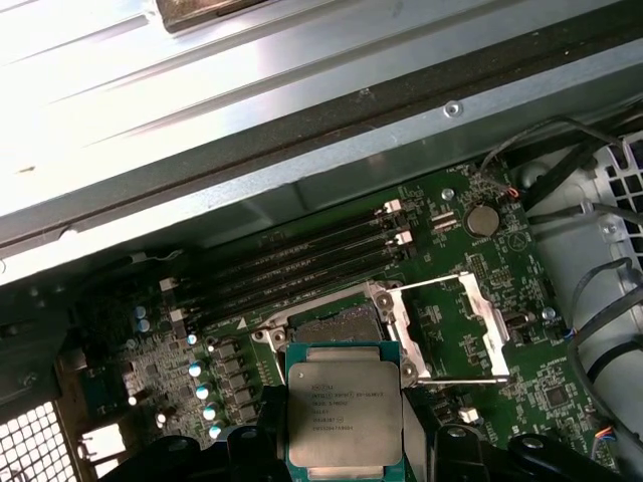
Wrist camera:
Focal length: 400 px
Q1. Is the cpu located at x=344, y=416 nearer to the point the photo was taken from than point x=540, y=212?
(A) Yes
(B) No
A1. (A) Yes

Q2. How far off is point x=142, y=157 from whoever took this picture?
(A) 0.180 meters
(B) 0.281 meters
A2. (B) 0.281 meters

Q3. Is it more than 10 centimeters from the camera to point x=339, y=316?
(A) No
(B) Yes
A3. (B) Yes

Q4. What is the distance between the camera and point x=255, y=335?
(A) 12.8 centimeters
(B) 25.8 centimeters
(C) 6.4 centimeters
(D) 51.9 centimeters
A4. (B) 25.8 centimeters

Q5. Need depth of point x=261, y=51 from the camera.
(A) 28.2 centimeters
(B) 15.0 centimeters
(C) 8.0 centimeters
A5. (A) 28.2 centimeters

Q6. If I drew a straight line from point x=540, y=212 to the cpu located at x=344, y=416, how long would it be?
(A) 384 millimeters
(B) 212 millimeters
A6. (B) 212 millimeters

